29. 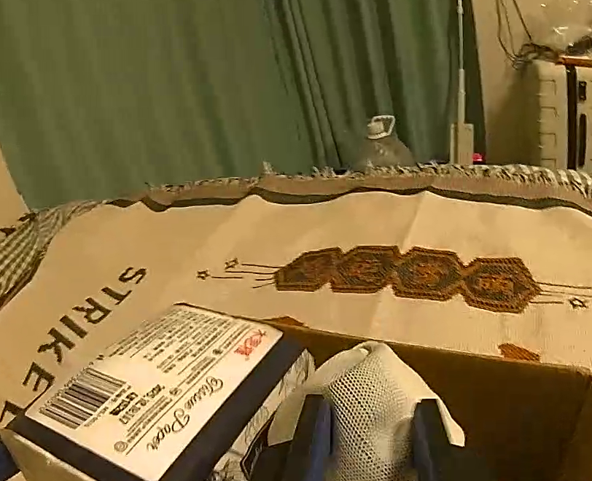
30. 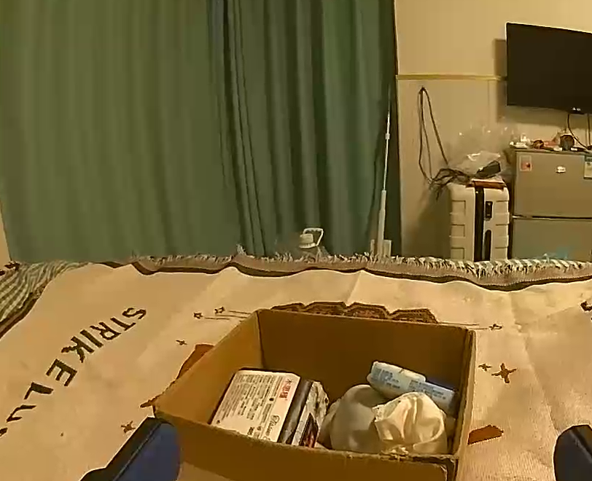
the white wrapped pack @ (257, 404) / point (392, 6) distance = 2.274 m
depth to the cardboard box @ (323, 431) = 0.377 m
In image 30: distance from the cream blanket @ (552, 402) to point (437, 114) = 2.007 m
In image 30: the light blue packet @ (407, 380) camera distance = 0.341 m
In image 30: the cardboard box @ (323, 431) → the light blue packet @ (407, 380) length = 0.096 m
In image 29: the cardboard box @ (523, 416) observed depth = 0.199 m
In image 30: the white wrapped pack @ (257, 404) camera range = 0.351 m
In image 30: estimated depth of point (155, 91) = 1.789 m
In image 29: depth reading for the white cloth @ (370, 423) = 0.112 m
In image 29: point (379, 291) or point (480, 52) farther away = Point (480, 52)
